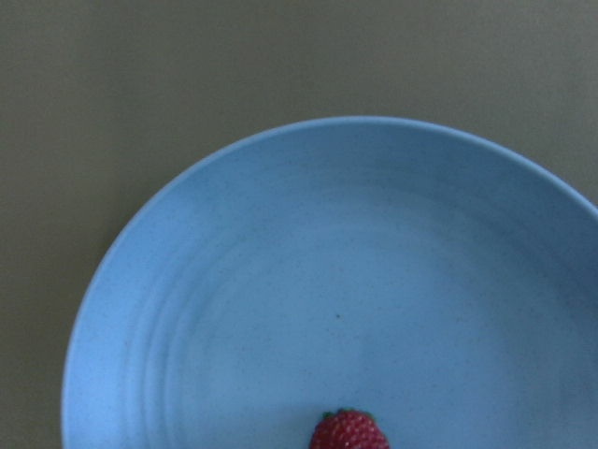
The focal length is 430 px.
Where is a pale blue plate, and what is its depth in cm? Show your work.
Pixel: (393, 268)
Edges: (330, 119), (330, 408)
Span in the image = 408 - 119 = 289 px
Actual span: about 11.7 cm
Depth = focal length * actual span / span in the image = 430 * 11.7 / 289 = 17.4 cm
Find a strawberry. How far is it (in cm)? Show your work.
Pixel: (346, 429)
Edges: (315, 428), (378, 428)
Span in the image = 378 - 315 = 63 px
Actual span: about 2.6 cm
Depth = focal length * actual span / span in the image = 430 * 2.6 / 63 = 17.7 cm
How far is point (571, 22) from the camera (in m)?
0.161
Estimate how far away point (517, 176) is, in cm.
15.5
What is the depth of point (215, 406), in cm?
18.5
